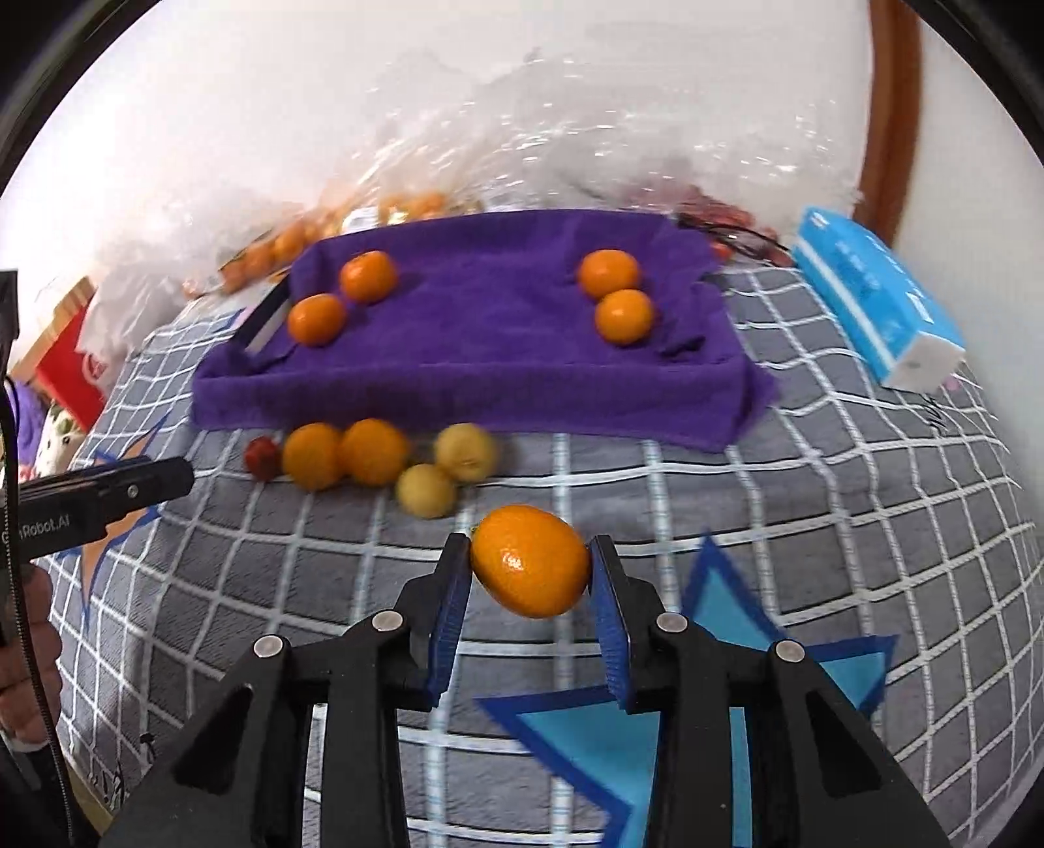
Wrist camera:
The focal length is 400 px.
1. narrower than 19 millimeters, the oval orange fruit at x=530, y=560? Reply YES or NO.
NO
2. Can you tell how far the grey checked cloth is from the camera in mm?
143 millimeters
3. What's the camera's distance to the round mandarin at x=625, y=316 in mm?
210 millimeters
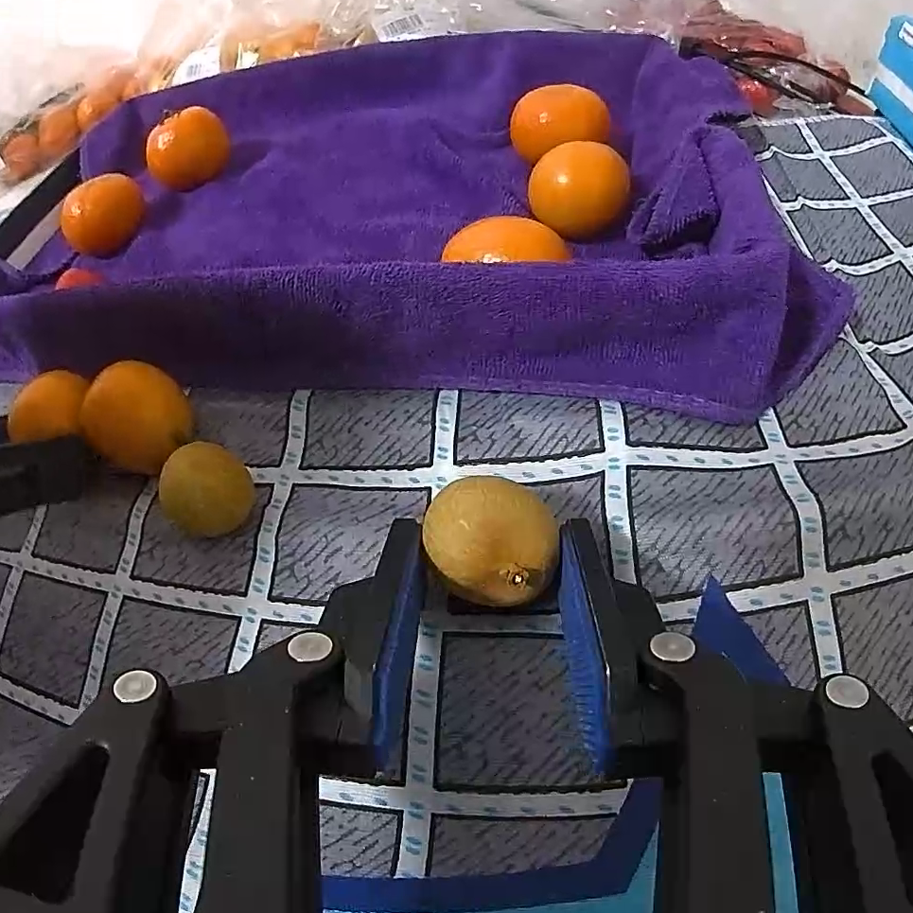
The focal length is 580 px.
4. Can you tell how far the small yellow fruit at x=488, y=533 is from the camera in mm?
106 millimeters
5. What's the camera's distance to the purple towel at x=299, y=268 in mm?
138 millimeters
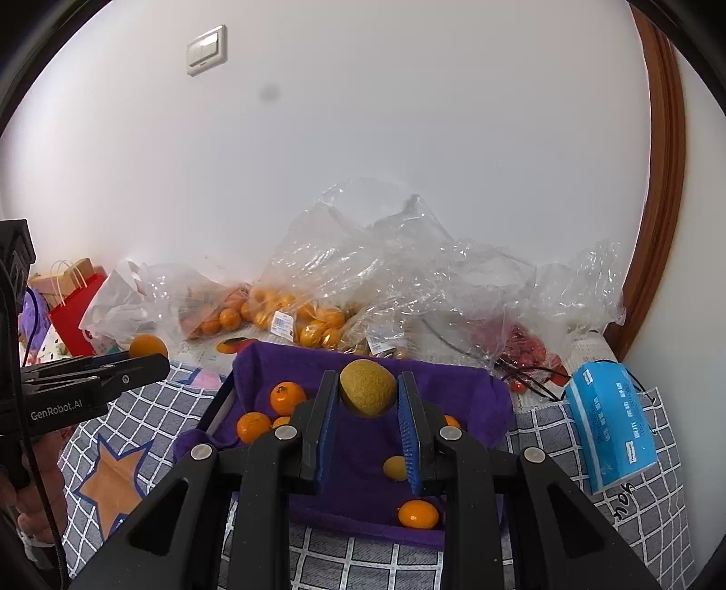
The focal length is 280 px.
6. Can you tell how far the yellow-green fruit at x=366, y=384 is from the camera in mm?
109 millimeters
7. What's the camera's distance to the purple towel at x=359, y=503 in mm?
227 millimeters
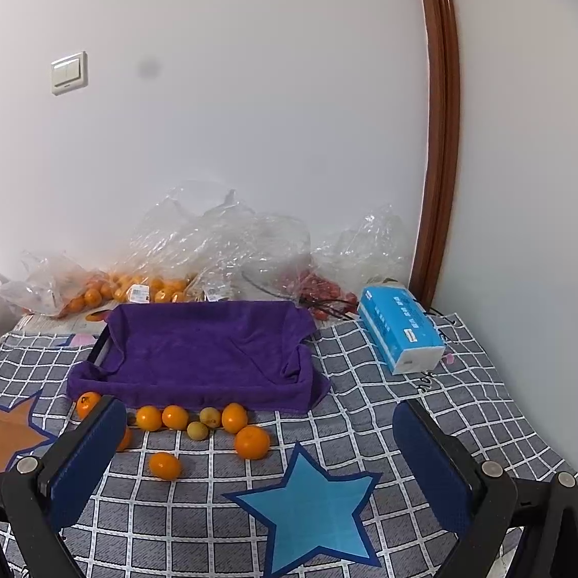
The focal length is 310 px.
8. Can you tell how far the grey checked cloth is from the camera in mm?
231 millimeters
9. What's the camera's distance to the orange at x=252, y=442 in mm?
327 millimeters
